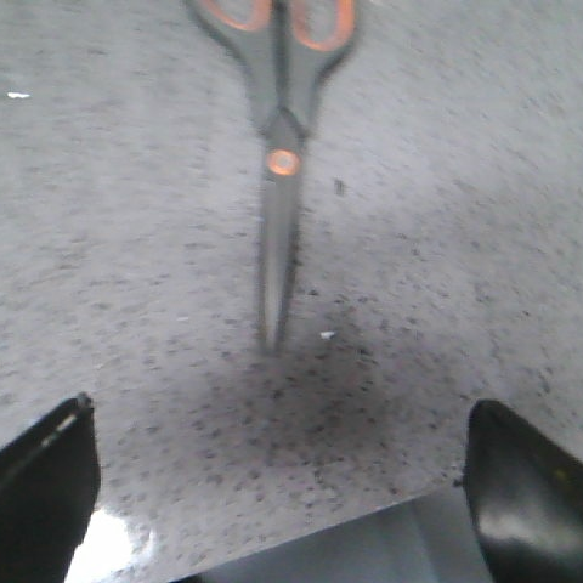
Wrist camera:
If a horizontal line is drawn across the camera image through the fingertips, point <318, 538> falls below it.
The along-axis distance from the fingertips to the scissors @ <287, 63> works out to 7.0 inches.
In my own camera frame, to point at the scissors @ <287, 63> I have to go up.
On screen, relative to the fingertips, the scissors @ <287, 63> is higher.
